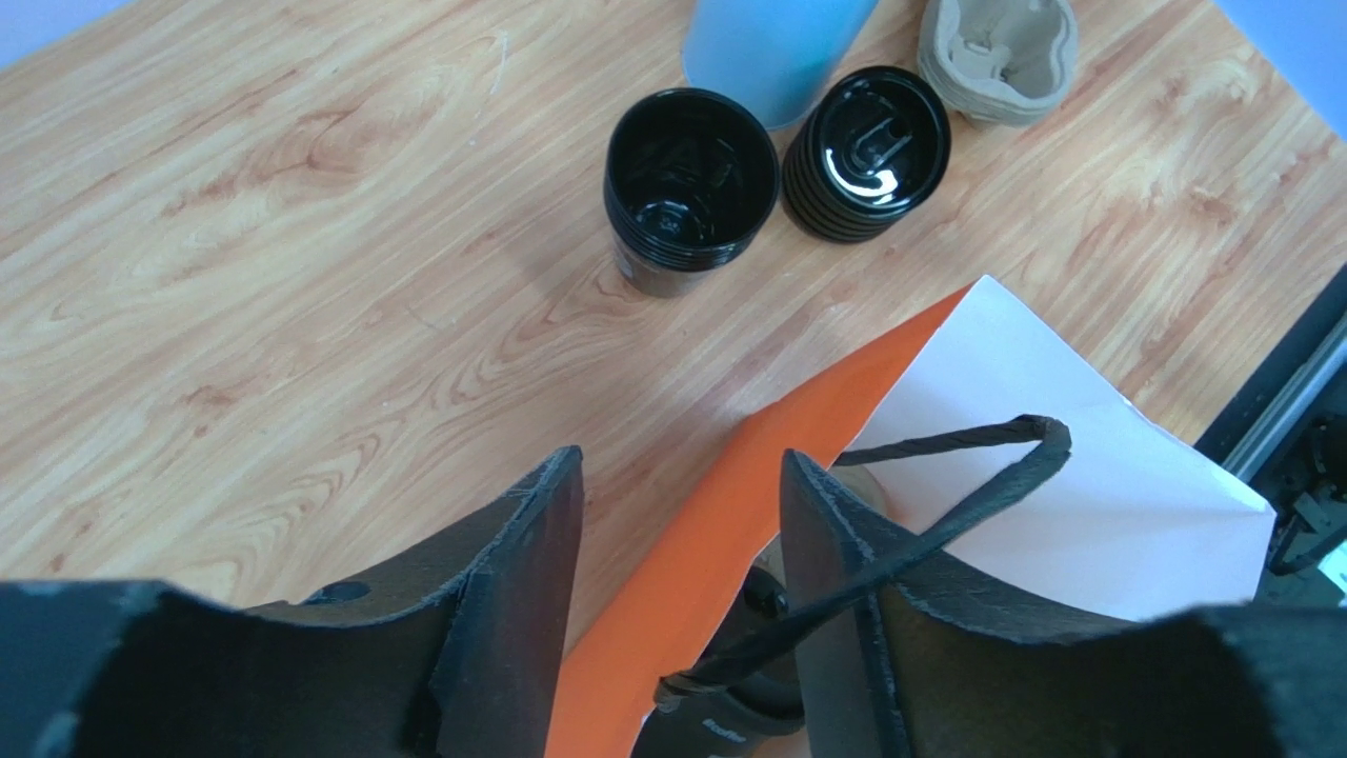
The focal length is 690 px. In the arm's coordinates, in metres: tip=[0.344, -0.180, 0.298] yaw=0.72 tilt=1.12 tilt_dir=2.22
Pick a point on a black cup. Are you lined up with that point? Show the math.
Black cup: at (695, 172)
Going straight down, the gripper lands at: (616, 522)
Error right in the picture ≈ 0.037 m
Error up in the picture ≈ 0.203 m
Picture right, in the arm's axes = (cos(yaw), sin(yaw)) = (cos(0.72), sin(0.72)) = (0.752, 0.659)
Picture up, in the arm's axes = (-sin(yaw), cos(yaw)) = (-0.659, 0.752)
Move = error right × picture right + error up × picture up = 0.037 × (0.752, 0.659) + 0.203 × (-0.659, 0.752) = (-0.106, 0.177) m
New position = tip + move = (0.344, -0.180) + (-0.106, 0.177) = (0.238, -0.003) m
Length of the move = √((-0.106)² + 0.177²) = 0.206 m
Lined up (within 0.02 m)? 0.206 ≥ 0.02, so no
